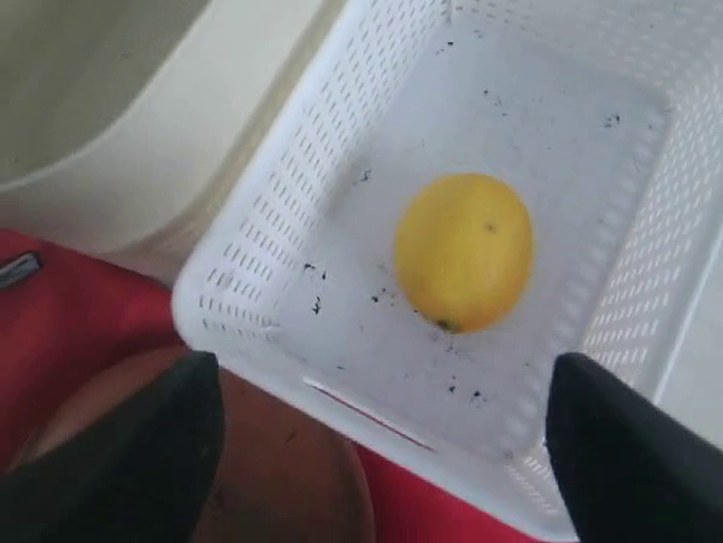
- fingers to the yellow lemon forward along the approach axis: 11.4 cm
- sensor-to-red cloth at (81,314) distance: 27.7 cm
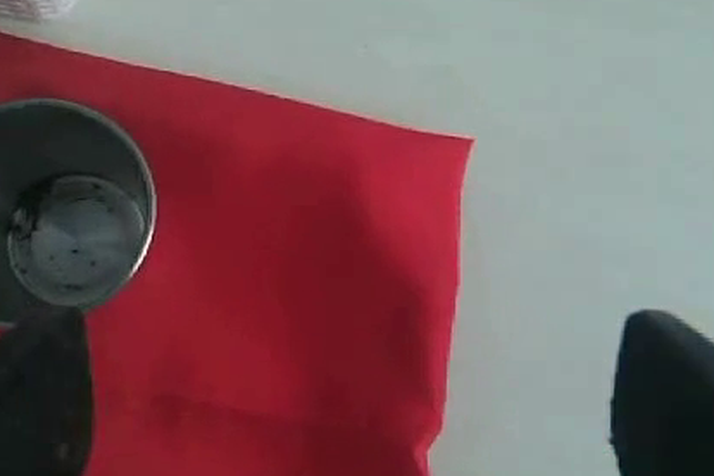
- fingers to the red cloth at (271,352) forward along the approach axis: 19.3 cm
